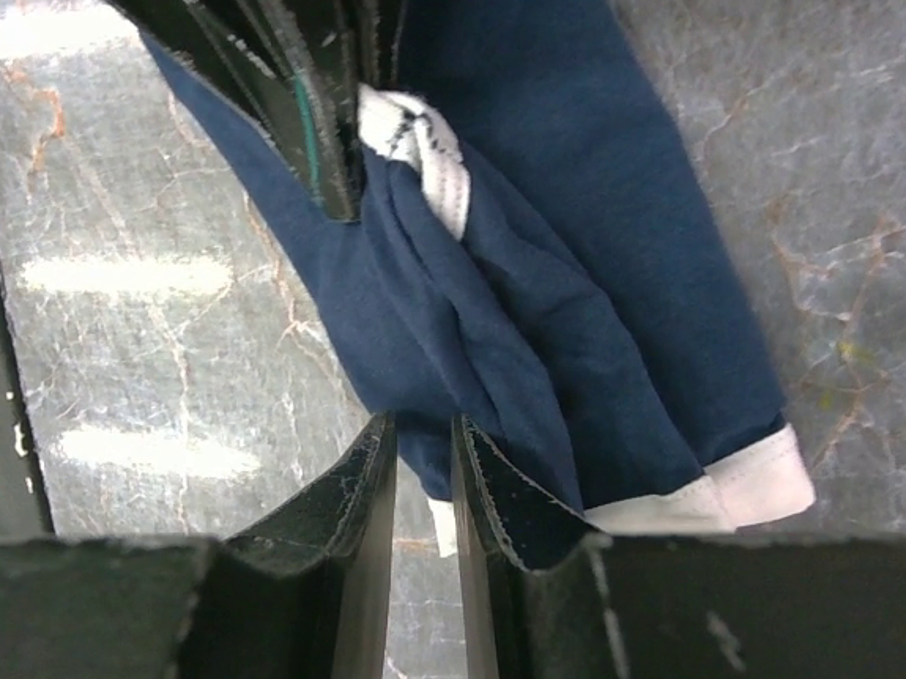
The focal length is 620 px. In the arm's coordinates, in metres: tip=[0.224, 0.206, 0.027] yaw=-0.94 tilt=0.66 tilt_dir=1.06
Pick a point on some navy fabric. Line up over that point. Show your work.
Navy fabric: at (586, 326)
Spot straight below the gripper: (424, 430)
Error right in the picture ≈ 0.036 m
Error up in the picture ≈ 0.028 m
Picture right, in the arm's axes = (cos(yaw), sin(yaw)) = (cos(-0.94), sin(-0.94)) = (0.590, -0.808)
Picture up, in the arm's axes = (-sin(yaw), cos(yaw)) = (0.808, 0.590)
Move = error right × picture right + error up × picture up = 0.036 × (0.590, -0.808) + 0.028 × (0.808, 0.590) = (0.044, -0.013) m
Target = tip + move = (0.224, 0.206) + (0.044, -0.013) = (0.268, 0.193) m
Length of the move = √(0.044² + (-0.013)²) = 0.046 m
Already lined up (within 0.02 m)? 0.046 ≥ 0.02, so no
